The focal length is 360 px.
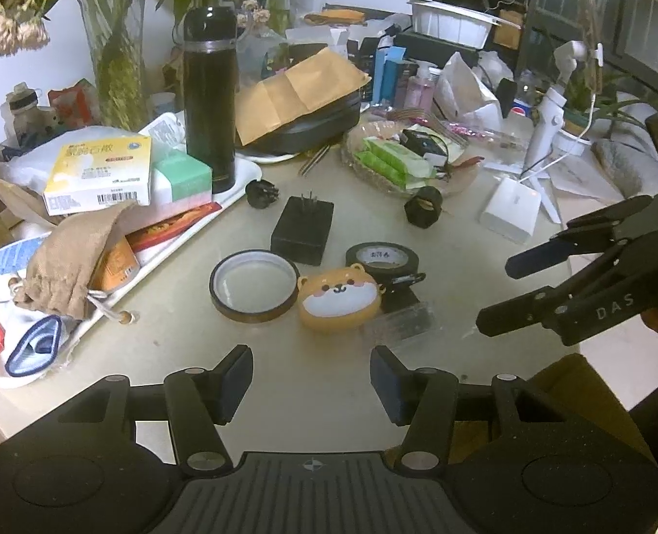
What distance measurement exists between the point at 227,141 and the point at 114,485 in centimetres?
43.6

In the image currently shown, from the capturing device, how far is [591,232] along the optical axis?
0.669ft

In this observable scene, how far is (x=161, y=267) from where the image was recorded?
0.35 meters

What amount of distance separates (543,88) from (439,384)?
1.79 m

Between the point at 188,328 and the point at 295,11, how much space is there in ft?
3.06

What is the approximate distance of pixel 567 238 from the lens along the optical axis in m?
0.22

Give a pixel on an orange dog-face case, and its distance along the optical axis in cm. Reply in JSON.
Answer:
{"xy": [338, 296], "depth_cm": 28.9}

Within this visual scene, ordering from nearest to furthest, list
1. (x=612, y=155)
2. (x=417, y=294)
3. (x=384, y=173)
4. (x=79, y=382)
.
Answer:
(x=79, y=382) → (x=417, y=294) → (x=384, y=173) → (x=612, y=155)

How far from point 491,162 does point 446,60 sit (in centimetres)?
33.0

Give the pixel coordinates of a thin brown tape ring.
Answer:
(254, 285)

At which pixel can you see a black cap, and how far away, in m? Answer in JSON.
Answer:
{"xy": [422, 204], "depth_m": 0.433}

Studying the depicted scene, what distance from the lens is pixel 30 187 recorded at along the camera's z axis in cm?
30.8

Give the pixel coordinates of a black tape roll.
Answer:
(382,259)

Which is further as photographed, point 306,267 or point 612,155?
point 612,155

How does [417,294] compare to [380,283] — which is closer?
[380,283]

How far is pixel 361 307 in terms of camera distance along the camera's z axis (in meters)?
0.29

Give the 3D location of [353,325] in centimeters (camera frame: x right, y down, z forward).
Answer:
(2.1, 4.8, 29.6)

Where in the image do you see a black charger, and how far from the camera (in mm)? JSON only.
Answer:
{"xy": [303, 228], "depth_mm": 379}

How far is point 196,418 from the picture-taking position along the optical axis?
72mm

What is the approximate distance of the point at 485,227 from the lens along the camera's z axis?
1.545ft

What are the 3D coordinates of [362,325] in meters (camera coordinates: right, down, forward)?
(0.029, 0.051, 0.310)

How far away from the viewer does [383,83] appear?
733mm
